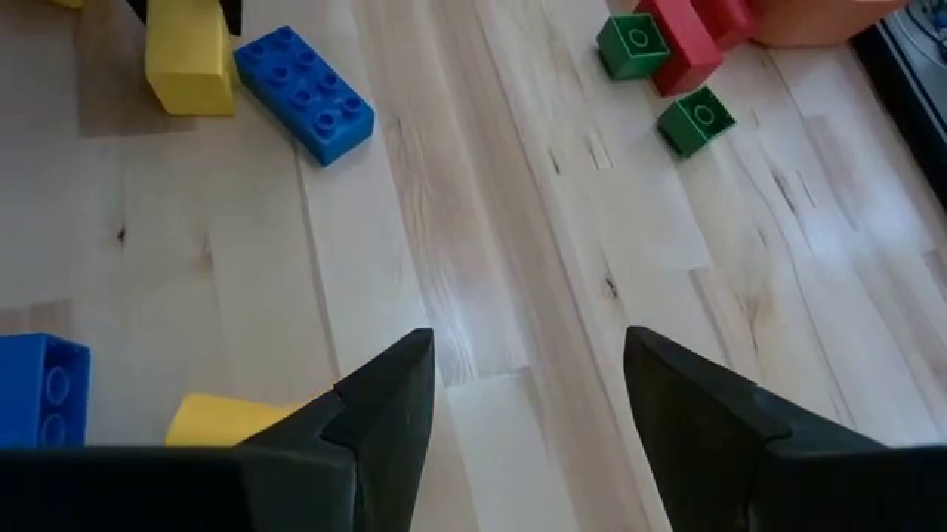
Prompt: If I put my fingers on the right side of the blue block near <293, 82>, from the camera's view, are they between the blue block near <293, 82> and the green block near <632, 49>?
A) no
B) yes
Response: B

Prompt: With only leftward moves allowed in the camera's view, which of the blue block near <293, 82> or the green block near <632, 49> should be moved to close the gap between them?
A) the blue block
B) the green block
Response: B

Prompt: Would the red block near <696, 59> be on the right or left hand side of a person looking over the camera's shoulder?
A) right
B) left
Response: A

Prompt: Is there more horizontal room between the red block near <696, 59> and the left edge of the photo than between it and the right edge?
A) no
B) yes
Response: B

